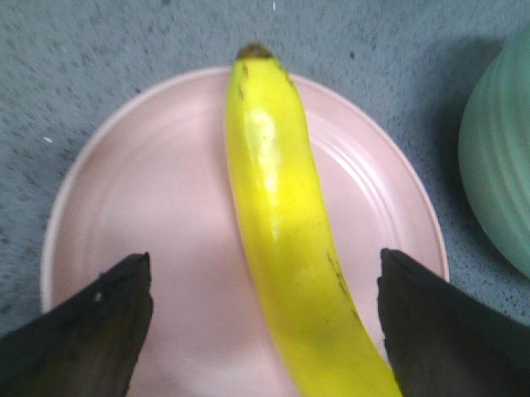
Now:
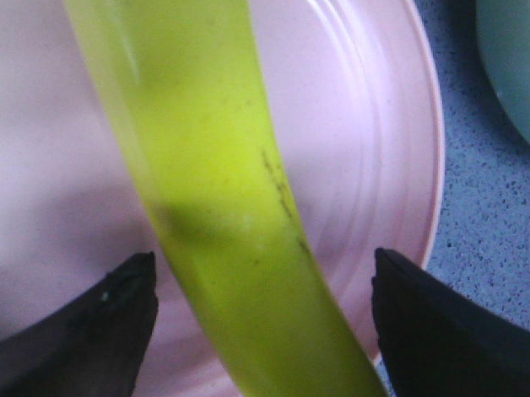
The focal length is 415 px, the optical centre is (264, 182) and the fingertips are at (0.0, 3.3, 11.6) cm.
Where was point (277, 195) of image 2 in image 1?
[336, 279]
